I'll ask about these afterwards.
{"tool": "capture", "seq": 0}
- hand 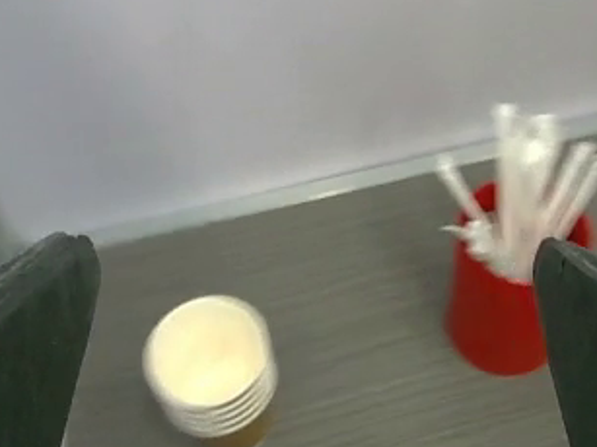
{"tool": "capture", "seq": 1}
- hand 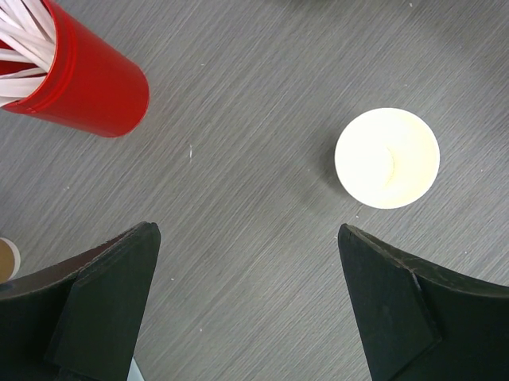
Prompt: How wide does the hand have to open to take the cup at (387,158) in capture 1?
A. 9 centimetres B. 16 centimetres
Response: A

